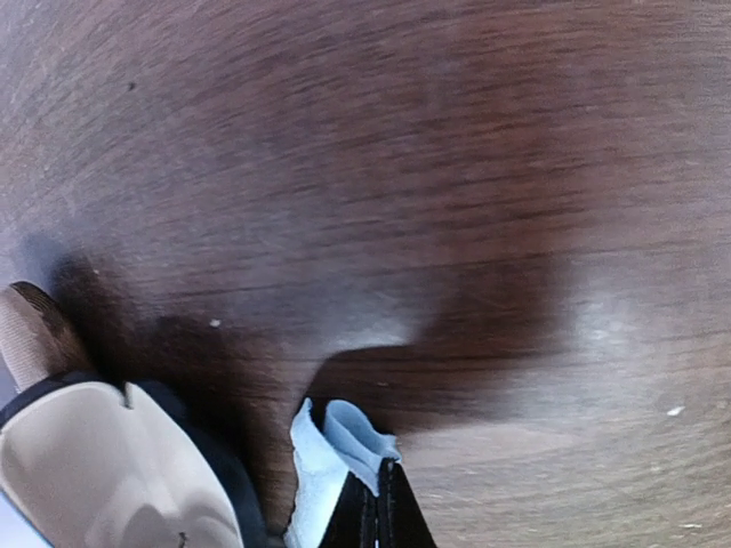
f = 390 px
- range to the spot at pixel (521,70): 6.0 centimeters
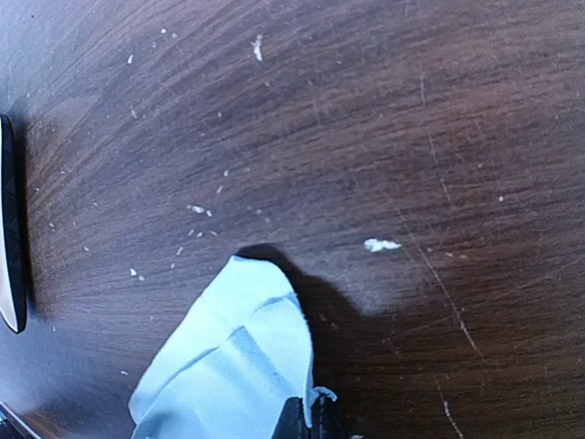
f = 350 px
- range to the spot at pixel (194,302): 12.1 centimeters
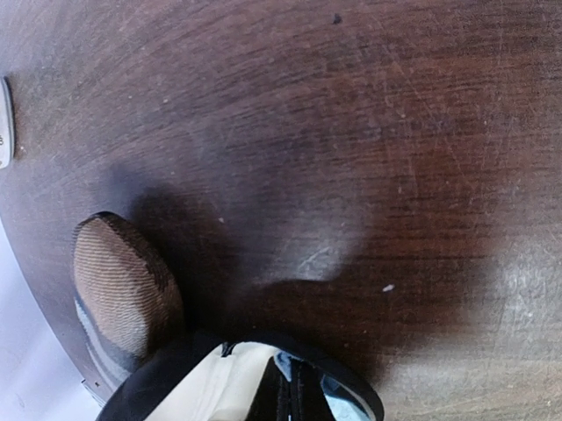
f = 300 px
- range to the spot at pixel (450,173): 6.1 centimeters
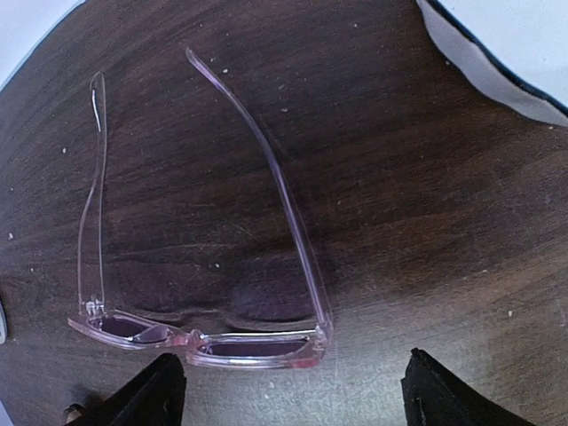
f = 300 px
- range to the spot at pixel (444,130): 11.9 centimeters
